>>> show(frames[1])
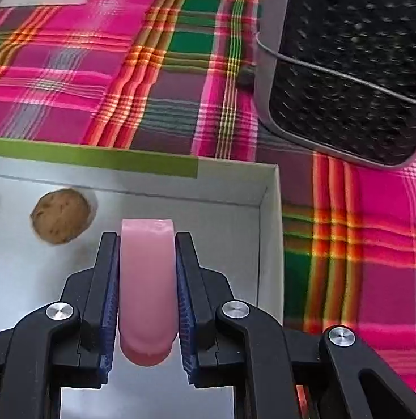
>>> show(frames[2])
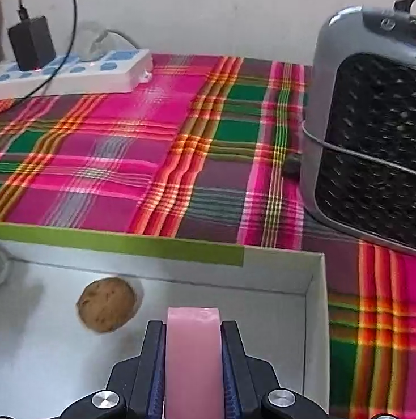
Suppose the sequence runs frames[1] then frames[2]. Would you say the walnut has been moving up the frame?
No.
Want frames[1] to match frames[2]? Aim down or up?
Up.
